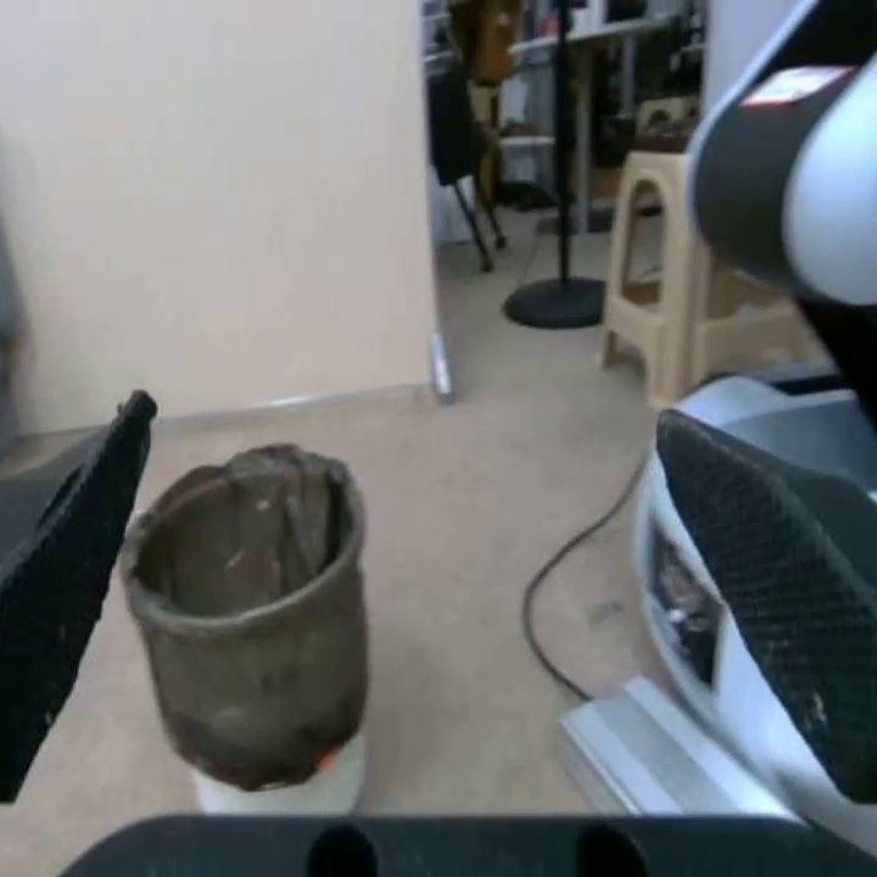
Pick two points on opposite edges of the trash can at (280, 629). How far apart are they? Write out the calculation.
True size ≈ 21.1 cm
Edge pixels: (142, 633), (366, 627)
Size in the image = √((366 − 142)² + (633 − 627)²) = 224 px
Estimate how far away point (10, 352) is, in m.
1.585
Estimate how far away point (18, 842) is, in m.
0.650
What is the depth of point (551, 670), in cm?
75.7
